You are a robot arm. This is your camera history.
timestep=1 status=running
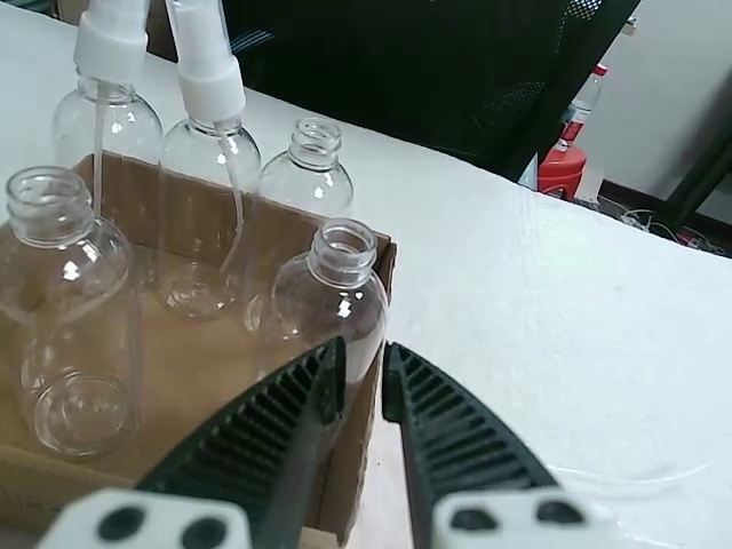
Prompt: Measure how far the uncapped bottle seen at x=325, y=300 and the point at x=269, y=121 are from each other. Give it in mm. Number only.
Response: 304

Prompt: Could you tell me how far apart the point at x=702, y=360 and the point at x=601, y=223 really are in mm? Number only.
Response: 144

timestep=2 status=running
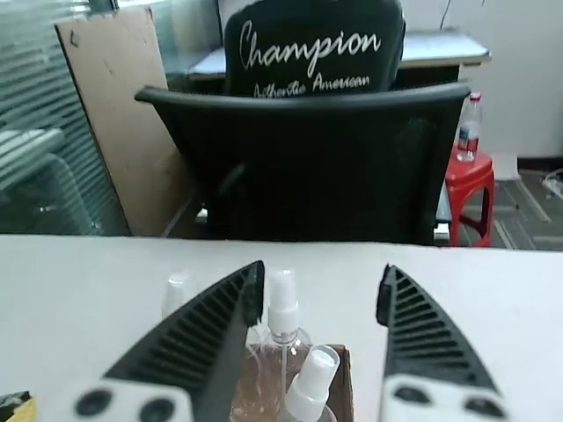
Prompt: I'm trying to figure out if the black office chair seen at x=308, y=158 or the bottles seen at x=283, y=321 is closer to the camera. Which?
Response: bottles

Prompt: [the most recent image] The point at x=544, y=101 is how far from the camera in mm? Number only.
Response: 2037

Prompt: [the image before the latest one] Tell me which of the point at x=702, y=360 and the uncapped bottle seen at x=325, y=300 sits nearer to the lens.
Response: uncapped bottle seen at x=325, y=300

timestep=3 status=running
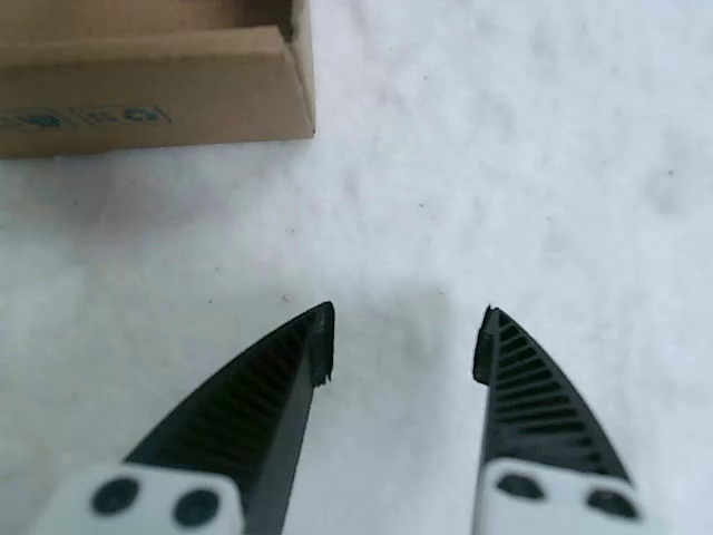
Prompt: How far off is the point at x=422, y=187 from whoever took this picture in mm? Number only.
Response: 179

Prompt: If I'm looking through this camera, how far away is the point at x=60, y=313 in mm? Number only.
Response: 171

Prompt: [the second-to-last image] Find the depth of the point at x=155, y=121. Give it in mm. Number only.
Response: 1472

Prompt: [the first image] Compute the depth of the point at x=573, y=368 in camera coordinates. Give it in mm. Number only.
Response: 302

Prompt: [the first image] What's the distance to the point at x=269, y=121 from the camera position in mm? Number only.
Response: 416

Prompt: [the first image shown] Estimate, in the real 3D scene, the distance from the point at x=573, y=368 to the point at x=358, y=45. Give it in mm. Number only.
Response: 408

